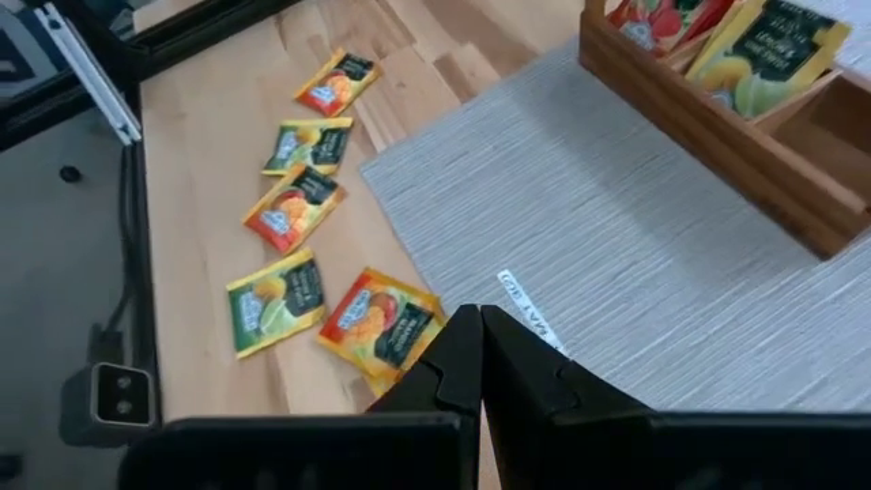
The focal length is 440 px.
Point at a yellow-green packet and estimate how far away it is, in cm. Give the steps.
Location: (276, 297)
Endpoints: (231, 322), (321, 281)
Span in the image = sqrt((321 - 231)**2 + (322 - 281)**2) = 99 px
Real span ~ 7.7 cm
Distance from the camera = focal length * real span / span in the image = 440 * 7.7 / 99 = 34.2 cm
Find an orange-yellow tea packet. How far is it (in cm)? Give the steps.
Location: (385, 321)
Endpoints: (352, 363), (412, 287)
Span in the image = sqrt((412 - 352)**2 + (363 - 287)**2) = 97 px
Real span ~ 6.6 cm
Distance from the camera = focal length * real span / span in the image = 440 * 6.6 / 97 = 29.9 cm
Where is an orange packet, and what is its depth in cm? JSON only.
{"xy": [349, 72], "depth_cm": 45.5}
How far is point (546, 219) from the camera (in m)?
0.325
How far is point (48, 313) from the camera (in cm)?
159.7
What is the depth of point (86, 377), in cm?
28.6
